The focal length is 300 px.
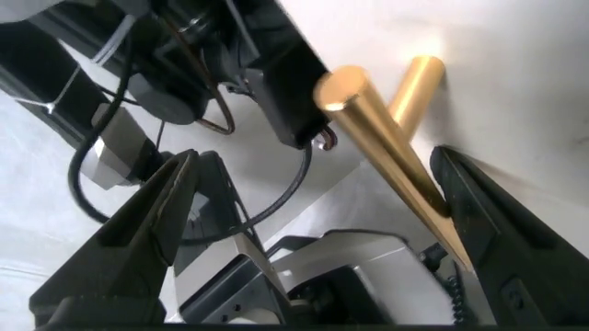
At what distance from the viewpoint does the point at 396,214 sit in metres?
0.808

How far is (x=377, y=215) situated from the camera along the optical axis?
2.779ft
